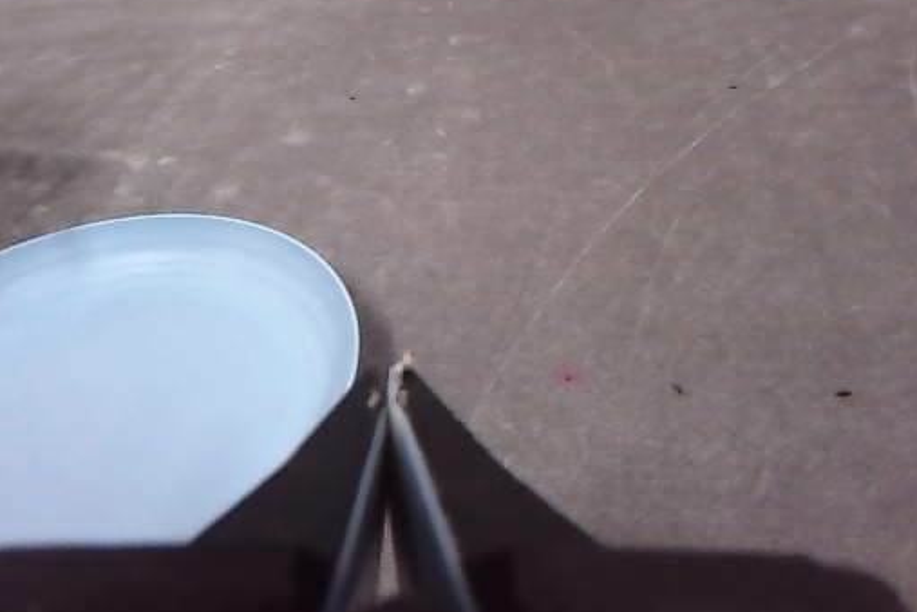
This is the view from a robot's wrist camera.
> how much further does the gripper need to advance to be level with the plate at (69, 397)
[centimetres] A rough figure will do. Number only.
15
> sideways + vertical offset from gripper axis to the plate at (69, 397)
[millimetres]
left: 120 / down: 97
